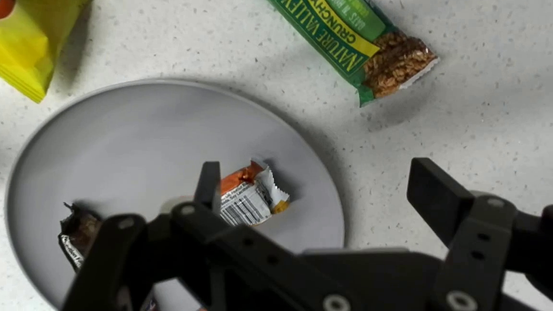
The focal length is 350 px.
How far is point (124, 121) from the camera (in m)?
0.253
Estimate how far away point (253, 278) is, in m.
0.081
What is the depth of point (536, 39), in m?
0.233
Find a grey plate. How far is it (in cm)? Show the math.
Pixel: (114, 154)
Opposite edges: (5, 214), (310, 148)
Span in the image = sqrt((310 - 5)^2 + (214 - 148)^2) = 312 px
Actual span ≈ 23.7 cm
Distance = focal length * actual span / span in the image = 350 * 23.7 / 312 = 26.6 cm
